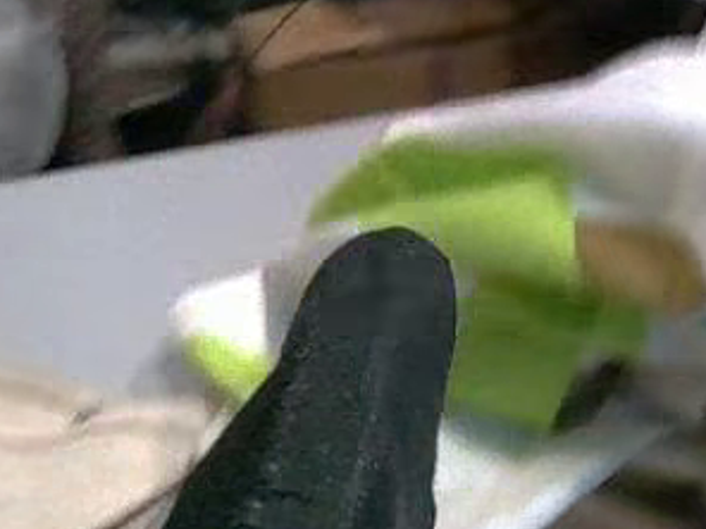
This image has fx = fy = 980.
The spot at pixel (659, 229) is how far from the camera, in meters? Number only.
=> 0.201
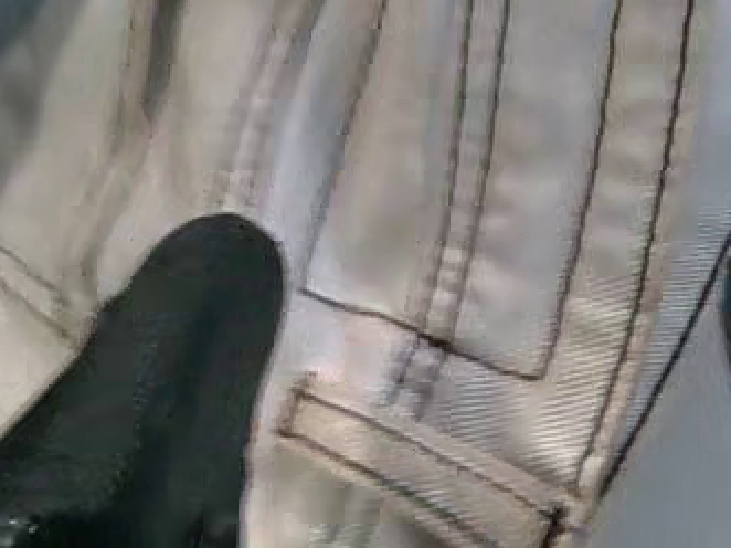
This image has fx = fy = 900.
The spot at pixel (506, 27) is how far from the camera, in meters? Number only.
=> 0.116
